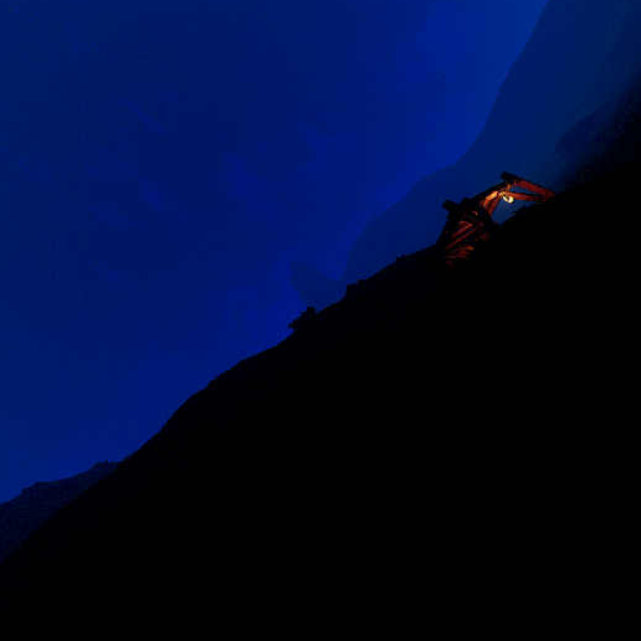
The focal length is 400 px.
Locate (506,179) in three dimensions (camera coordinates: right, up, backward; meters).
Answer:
(6.53, 5.10, -14.26)

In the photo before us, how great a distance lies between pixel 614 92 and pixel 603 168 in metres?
45.8

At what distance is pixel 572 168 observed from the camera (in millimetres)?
40064

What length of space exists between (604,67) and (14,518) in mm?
88323

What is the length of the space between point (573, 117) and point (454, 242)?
7102cm

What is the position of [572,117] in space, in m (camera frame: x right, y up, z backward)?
(41.38, 34.06, -66.64)

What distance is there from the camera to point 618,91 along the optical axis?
158ft

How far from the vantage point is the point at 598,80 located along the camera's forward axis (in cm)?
6080

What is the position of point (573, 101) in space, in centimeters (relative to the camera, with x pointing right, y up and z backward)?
(4412, 3896, -7054)

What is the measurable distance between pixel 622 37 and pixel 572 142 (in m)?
20.5

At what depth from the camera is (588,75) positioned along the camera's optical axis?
2652 inches

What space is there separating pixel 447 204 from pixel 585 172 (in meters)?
13.3

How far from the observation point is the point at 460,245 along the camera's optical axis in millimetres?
15284

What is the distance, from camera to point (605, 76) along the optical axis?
192 ft

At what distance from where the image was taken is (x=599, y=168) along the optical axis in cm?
1863

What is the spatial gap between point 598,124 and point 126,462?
56572 mm

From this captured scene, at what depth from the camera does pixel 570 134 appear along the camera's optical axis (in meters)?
51.2

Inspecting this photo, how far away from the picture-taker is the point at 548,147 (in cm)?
7067
